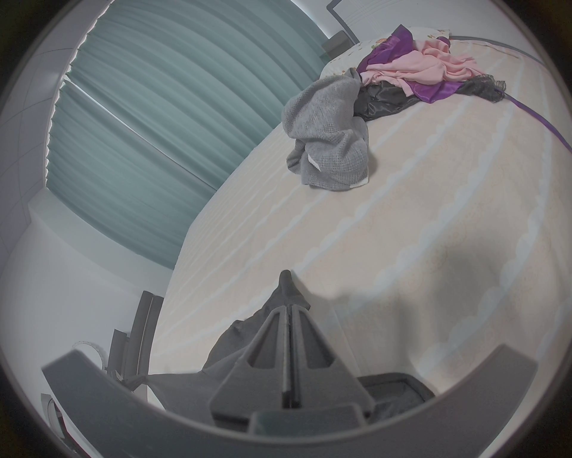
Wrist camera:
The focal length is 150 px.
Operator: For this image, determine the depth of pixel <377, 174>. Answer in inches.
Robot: around 7.0 inches
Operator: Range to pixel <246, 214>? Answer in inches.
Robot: around 16.2 inches
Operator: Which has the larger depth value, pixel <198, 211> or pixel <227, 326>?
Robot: pixel <198, 211>
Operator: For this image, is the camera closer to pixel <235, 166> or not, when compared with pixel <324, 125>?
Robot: no
